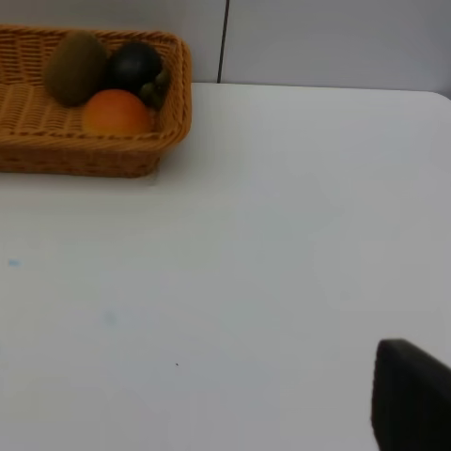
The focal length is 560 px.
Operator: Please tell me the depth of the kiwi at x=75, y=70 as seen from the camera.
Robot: 65.4 cm
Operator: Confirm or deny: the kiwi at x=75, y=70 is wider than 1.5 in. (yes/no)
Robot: yes
